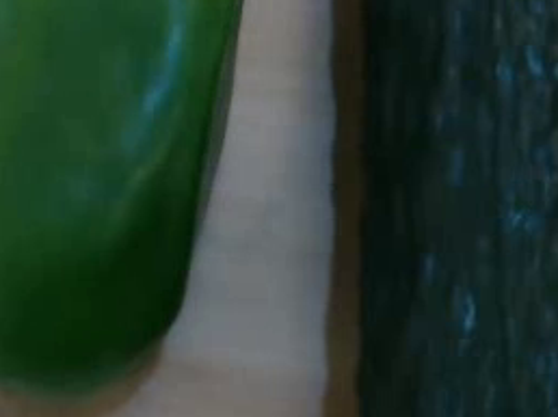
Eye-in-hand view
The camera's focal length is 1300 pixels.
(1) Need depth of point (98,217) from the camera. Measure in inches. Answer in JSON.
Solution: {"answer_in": 6.4}
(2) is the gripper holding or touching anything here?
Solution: no gripper visible in the frame
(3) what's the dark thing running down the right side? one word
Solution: cucumber
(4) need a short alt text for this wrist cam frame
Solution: A blurry close-up of a green pepper and a cucumber lying side by side on a pale surface.
